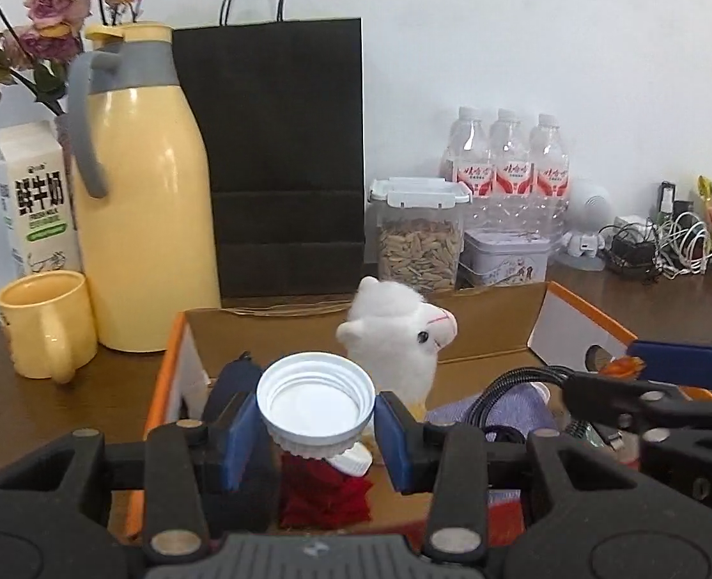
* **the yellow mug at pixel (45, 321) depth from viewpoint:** 338 millimetres
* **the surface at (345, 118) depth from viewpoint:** 511 millimetres
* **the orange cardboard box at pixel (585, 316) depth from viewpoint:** 367 millimetres
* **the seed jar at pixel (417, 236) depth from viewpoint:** 555 millimetres
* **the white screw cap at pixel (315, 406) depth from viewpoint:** 141 millimetres
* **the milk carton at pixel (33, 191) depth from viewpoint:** 430 millimetres
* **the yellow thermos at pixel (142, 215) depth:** 386 millimetres
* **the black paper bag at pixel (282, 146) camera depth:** 521 millimetres
